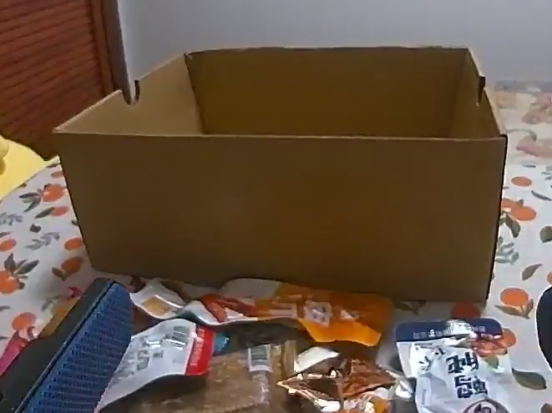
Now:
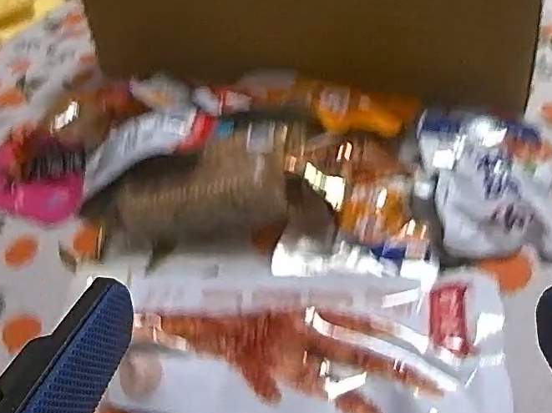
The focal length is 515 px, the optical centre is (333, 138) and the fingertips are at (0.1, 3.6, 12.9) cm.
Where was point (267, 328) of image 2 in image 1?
out of view
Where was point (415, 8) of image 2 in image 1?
[385, 225]
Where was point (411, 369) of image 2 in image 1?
out of view
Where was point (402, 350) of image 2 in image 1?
out of view
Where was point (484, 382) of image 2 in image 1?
out of view
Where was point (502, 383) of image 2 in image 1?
out of view
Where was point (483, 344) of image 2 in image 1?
out of view
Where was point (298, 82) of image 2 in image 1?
[282, 292]
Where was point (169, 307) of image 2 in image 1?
out of view
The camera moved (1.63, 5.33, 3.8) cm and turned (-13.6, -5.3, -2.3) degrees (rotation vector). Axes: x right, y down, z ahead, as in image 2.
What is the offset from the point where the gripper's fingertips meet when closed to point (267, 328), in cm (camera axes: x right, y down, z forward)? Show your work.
In image 1: out of view, so can't triangulate
Depth by eye ≈ 16.8 cm
Right of the camera ≈ -2.3 cm
Down from the camera ≈ 6.6 cm
Offset = (right, down, depth) - fingertips = (-2.3, 6.6, 16.8) - (0.1, 3.6, 12.9) = (-2.4, 3.0, 3.9) cm
Is that point where the fingertips would close? no
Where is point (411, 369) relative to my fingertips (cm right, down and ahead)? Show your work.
In image 1: out of view, so can't triangulate
Depth by eye ≈ 15.3 cm
Right of the camera ≈ 2.5 cm
Down from the camera ≈ 7.5 cm
Offset = (right, down, depth) - fingertips = (2.5, 7.5, 15.3) - (0.1, 3.6, 12.9) = (2.4, 3.9, 2.4) cm
Is that point where the fingertips would close? no
